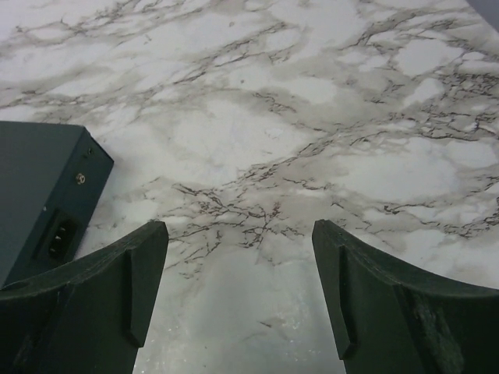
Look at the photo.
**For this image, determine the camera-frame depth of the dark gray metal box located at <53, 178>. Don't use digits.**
eighteen centimetres

